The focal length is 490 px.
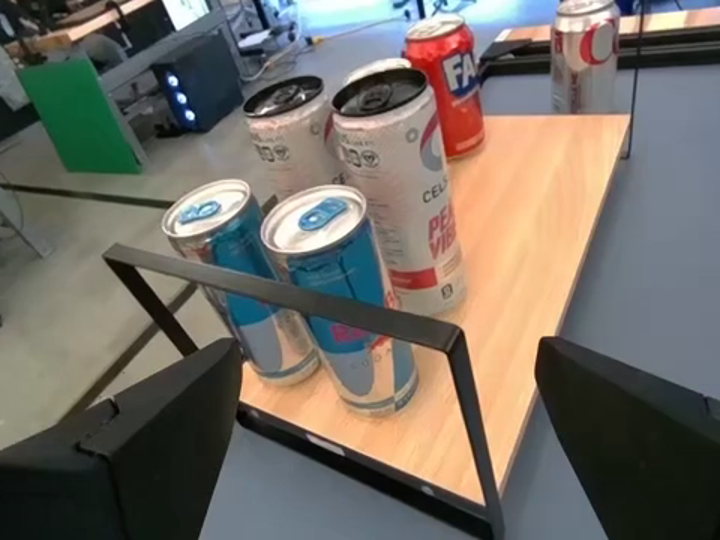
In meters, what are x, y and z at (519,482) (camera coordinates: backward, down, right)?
(-0.292, 0.128, 0.096)

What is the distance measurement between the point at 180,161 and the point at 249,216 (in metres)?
3.20

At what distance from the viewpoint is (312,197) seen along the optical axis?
0.24m

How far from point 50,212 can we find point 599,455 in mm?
3810

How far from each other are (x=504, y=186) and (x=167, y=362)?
1.63 meters

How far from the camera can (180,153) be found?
10.751 ft

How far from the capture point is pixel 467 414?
18.1 cm

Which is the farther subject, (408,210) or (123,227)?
(123,227)

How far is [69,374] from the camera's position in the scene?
6.147 ft

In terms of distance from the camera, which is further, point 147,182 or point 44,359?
point 147,182

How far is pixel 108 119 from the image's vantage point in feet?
10.04

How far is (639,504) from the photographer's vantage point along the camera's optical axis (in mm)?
76

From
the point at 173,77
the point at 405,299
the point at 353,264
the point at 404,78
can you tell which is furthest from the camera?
the point at 173,77

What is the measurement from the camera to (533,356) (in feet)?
0.98

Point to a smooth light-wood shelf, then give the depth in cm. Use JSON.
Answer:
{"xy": [536, 225], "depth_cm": 38.8}

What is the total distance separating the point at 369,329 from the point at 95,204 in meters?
3.43

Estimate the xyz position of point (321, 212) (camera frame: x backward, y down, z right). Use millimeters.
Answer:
(-231, -27, -18)

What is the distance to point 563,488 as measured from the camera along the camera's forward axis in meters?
0.28
